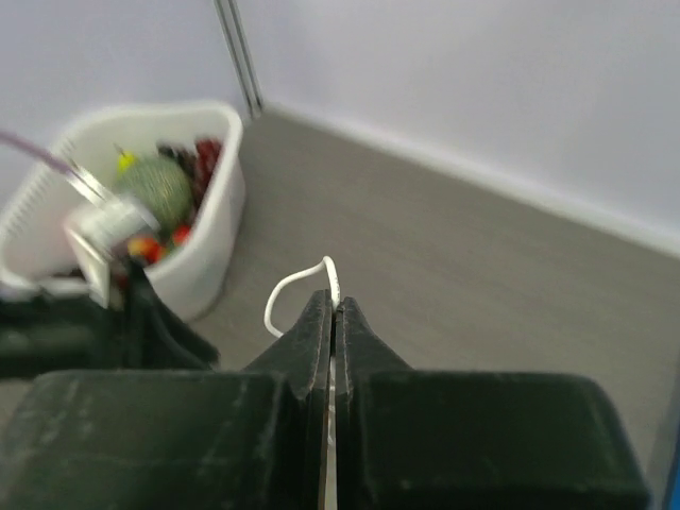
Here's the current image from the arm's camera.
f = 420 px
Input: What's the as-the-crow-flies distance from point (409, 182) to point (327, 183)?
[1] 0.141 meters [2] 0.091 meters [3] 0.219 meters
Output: [1]
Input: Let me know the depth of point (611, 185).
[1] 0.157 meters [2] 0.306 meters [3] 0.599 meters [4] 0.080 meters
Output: [3]
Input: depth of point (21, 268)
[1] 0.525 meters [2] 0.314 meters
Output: [1]
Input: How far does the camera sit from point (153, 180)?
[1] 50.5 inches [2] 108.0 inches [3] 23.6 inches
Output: [3]
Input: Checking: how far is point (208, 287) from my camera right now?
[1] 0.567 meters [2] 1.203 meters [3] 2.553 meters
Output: [1]
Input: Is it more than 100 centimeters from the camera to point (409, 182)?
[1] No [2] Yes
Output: [1]
